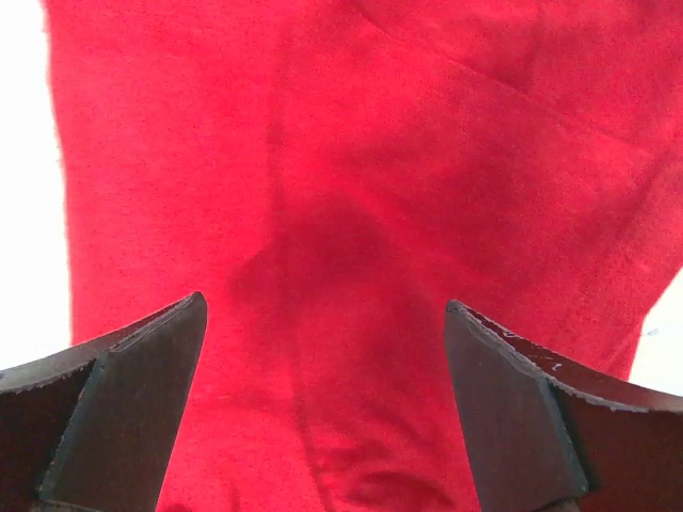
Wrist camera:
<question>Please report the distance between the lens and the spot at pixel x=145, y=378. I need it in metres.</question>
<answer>0.104 m.</answer>
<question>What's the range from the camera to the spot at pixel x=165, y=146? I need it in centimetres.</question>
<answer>17.3 cm.</answer>
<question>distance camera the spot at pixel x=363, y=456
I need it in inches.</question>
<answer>7.4 in.</answer>
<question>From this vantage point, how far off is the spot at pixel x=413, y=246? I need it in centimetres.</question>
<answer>17.4 cm.</answer>
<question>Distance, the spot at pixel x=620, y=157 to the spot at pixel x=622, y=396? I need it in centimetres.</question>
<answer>13.2 cm.</answer>
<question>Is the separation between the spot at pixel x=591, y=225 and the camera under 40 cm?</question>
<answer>Yes.</answer>
